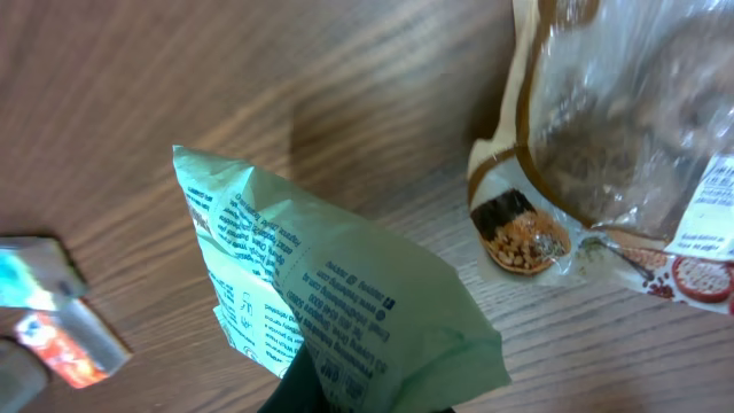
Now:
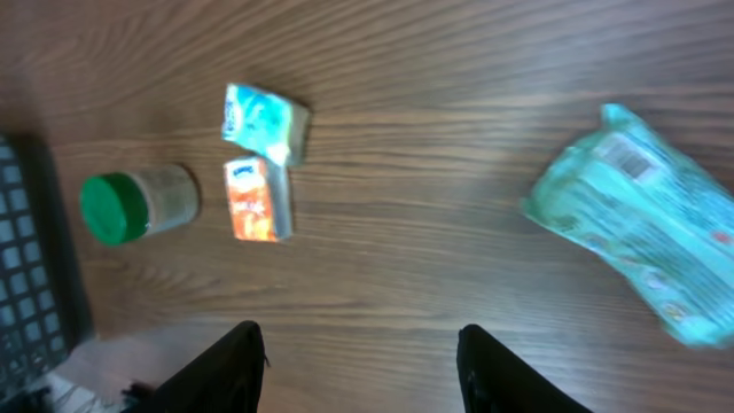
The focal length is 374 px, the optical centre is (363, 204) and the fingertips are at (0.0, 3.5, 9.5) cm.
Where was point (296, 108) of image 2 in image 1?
[29, 248]
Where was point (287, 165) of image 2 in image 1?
[72, 300]
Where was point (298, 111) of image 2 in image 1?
[36, 249]
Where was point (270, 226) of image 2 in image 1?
[90, 366]
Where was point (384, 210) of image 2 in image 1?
[181, 298]
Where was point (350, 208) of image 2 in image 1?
[155, 309]
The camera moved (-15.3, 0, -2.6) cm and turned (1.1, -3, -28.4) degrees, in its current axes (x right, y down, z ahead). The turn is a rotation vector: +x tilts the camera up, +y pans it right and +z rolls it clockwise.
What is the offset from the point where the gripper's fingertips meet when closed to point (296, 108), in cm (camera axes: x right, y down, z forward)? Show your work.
Same point in image 1: (29, 248)
Lens distortion: small
Without the rotation = (29, 248) rotated by (-1.1, 3, 28.4) degrees = (79, 101)
Disparity in x = 79 - 296 = -217 px
Pixels from centre = 79 - 363 = -284 px
Depth = (focal length * move right - pixels from centre * move ahead) / disparity = (374 * (-15.3) - (-284) * (-2.6)) / (-217) = (-5722.2 - 738.4) / (-217) = -6460.6 / (-217) = 29.8 cm
Right of the camera = (x - centre x) * depth / focal length = (296 - 363) * 29.8 / 374 = -5.3 cm
Down from the camera = (y - centre y) * depth / focal length = (108 - 204) * 29.8 / 374 = -7.6 cm
From the fingertips = (right, down, depth) - fingertips = (-5.3, -7.6, 29.8) - (0.0, 3.5, 9.5) = (-5.3, -11.1, 20.3) cm
Between the fingers? no
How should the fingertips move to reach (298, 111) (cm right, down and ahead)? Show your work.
Same point in image 1: (36, 249)
Lens distortion: small
Without the rotation = (36, 249) rotated by (-1.1, 3, 28.4) degrees = (84, 104)
Disparity in x = 84 - 298 = -214 px
Pixels from centre = 84 - 363 = -279 px
Depth = (focal length * move right - pixels from centre * move ahead) / disparity = (374 * (-15.3) - (-279) * (-2.6)) / (-214) = (-5722.2 - 725.4) / (-214) = -6447.6 / (-214) = 30.1 cm
Right of the camera = (x - centre x) * depth / focal length = (298 - 363) * 30.1 / 374 = -5.2 cm
Down from the camera = (y - centre y) * depth / focal length = (111 - 204) * 30.1 / 374 = -7.5 cm
From the fingertips = (right, down, depth) - fingertips = (-5.2, -7.5, 30.1) - (0.0, 3.5, 9.5) = (-5.2, -11.0, 20.6) cm
Between the fingers? no
